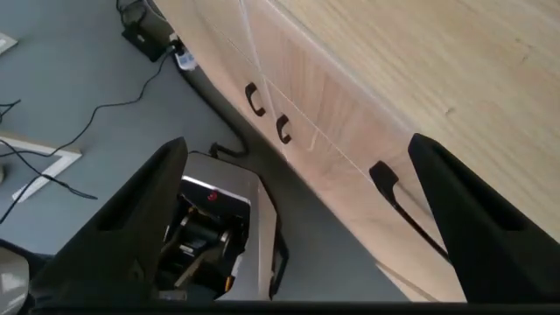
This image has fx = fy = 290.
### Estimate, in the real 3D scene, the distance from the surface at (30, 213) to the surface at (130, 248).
~1.381 m

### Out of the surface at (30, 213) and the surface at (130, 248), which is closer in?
The surface at (130, 248)

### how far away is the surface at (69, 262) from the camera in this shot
~0.063 m

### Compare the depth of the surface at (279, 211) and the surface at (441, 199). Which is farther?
The surface at (279, 211)

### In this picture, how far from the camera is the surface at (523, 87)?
~0.173 m

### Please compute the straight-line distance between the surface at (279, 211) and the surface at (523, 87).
~0.916 m

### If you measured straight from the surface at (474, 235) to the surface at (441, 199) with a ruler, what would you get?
~0.019 m

